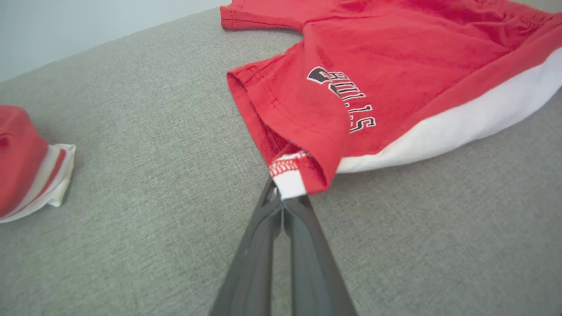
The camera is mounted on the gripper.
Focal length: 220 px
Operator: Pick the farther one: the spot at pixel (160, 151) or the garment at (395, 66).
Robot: garment at (395, 66)
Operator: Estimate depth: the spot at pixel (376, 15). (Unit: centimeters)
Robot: 20.6
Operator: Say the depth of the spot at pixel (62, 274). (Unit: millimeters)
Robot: 106
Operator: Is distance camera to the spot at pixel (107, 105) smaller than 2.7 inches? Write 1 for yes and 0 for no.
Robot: 0
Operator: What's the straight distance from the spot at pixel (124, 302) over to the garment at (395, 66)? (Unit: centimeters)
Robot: 23.6
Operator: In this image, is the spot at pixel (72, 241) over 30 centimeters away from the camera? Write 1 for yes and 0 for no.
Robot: 0
